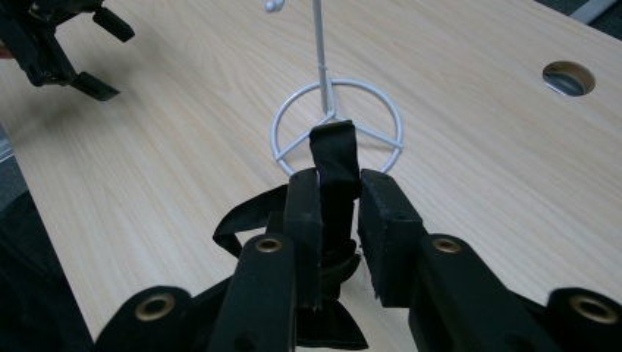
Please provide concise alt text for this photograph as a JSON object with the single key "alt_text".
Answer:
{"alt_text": "A black robotic gripper holds dark material above a light wood-grain table, near a white wire stand with a circular base."}
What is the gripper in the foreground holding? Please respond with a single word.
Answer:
Fabric
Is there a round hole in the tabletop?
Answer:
Yes, there is.
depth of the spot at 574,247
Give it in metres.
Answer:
It's about 0.262m away.
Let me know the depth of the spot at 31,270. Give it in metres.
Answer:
Depth: 0.322m.
